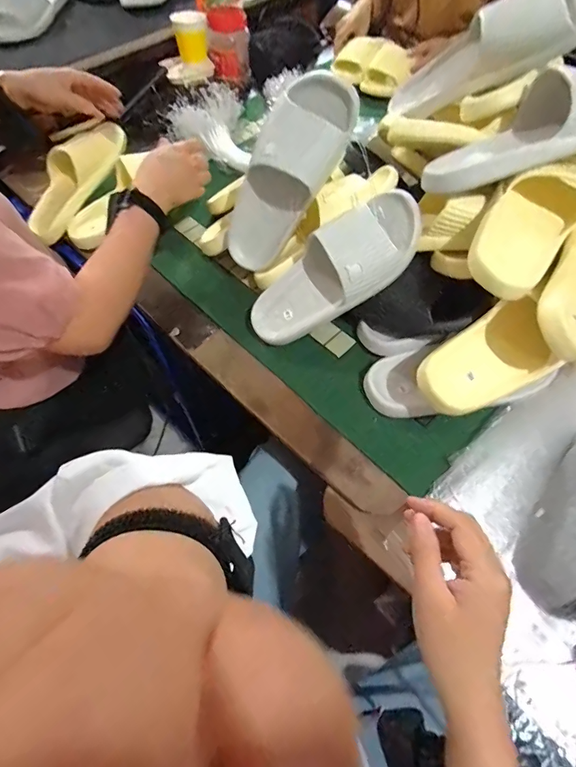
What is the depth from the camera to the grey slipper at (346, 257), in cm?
55.1
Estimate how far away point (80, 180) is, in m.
0.670
